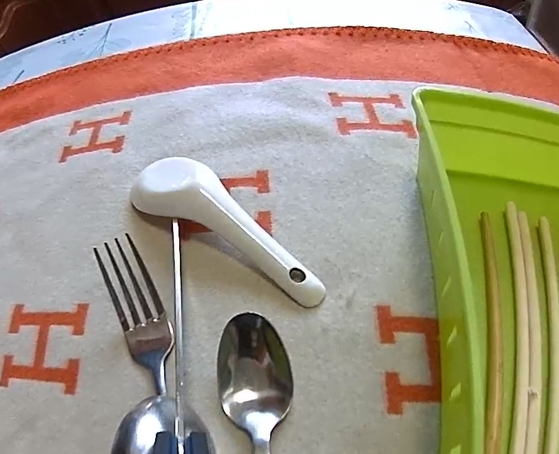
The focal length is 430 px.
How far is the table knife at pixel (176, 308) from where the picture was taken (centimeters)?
17.5cm.
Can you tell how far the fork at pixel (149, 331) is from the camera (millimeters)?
168mm.
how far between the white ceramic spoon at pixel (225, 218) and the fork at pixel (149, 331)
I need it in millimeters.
60mm.
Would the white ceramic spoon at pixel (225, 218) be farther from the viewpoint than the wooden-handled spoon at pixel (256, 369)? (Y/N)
Y.
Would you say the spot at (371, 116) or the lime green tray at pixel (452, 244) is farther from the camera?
The spot at (371, 116).
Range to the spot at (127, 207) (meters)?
0.216m.
